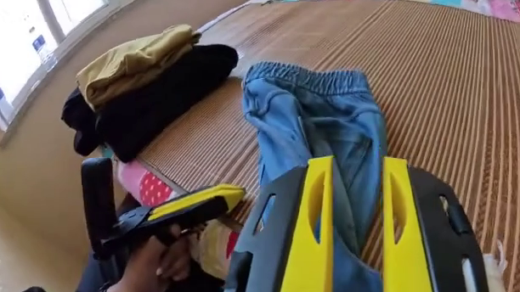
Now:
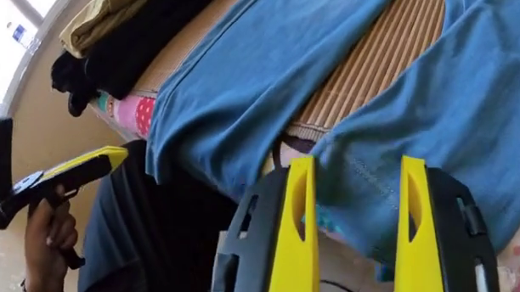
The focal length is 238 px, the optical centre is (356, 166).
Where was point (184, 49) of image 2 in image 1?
[194, 130]
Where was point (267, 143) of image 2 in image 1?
hidden
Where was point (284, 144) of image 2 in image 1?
hidden
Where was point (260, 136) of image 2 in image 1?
hidden
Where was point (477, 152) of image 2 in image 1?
hidden
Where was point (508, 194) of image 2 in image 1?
out of view
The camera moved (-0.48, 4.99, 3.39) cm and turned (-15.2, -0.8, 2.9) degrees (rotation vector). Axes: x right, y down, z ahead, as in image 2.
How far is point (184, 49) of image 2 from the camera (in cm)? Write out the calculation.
Match in image 1: (194, 130)
Lens distortion: too large to triangulate
Depth ~ 30.3 cm
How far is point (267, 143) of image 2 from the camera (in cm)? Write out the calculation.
Match in image 1: hidden, so can't triangulate
Depth ~ 19.1 cm
